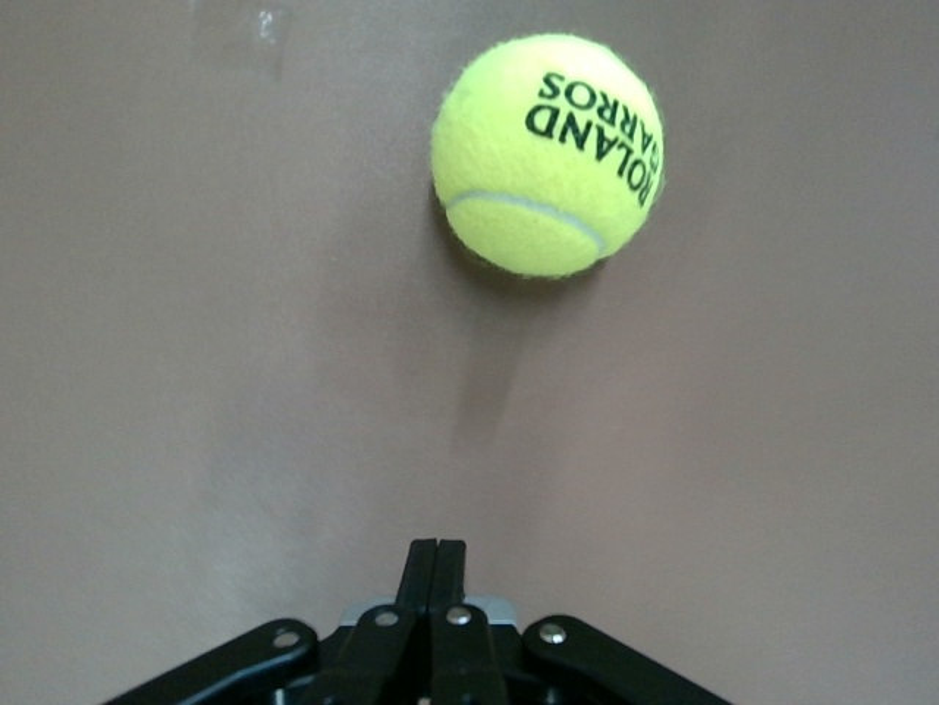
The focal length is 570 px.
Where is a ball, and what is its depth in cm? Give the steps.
Position in the image: (546, 154)
Edge pixels: (547, 34), (547, 276)
Apparent size = 276 − 34 = 242 px
True size ≈ 6.4 cm
Distance = focal length × true size ÷ apparent size = 570 × 6.4 ÷ 242 = 15.1 cm
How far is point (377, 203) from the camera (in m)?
0.199
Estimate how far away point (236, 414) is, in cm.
20.4
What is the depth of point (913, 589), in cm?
25.1
